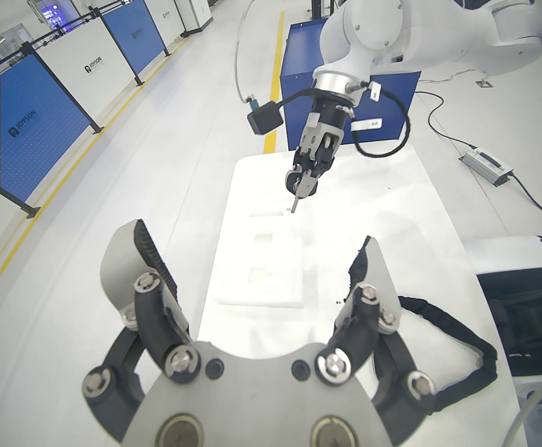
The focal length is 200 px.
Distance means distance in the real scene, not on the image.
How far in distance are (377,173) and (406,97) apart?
26.2 centimetres

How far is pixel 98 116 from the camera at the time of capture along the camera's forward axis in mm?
2861

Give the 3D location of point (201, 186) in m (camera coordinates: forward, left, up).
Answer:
(1.642, 0.466, 0.335)

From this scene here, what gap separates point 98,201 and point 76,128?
1.486 meters

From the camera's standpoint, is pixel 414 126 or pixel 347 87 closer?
pixel 347 87

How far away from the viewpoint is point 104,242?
152.6cm

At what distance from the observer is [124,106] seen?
121.39 inches

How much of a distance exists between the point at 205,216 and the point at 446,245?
4.295 feet

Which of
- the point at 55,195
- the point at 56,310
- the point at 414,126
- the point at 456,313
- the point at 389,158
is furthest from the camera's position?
the point at 55,195

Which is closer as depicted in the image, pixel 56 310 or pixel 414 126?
pixel 56 310

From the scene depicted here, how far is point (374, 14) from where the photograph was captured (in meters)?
0.218

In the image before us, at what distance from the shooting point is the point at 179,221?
58.54 inches

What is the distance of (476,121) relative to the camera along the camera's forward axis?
1.434 m

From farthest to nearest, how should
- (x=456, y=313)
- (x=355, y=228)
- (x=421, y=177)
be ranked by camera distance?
(x=421, y=177), (x=355, y=228), (x=456, y=313)

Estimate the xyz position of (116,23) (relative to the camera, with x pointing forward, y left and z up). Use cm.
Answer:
(290.3, 229.7, 328.4)

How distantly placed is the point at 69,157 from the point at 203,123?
1848 mm

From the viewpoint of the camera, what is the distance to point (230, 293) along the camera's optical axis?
0.453 metres

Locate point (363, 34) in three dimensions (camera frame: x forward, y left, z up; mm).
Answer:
(229, -126, 234)

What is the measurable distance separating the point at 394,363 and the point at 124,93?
15.629 ft

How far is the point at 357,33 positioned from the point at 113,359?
1.205ft

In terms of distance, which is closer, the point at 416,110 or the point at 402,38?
the point at 402,38

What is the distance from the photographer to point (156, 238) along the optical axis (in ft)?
4.720

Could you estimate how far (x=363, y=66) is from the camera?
25.1 centimetres
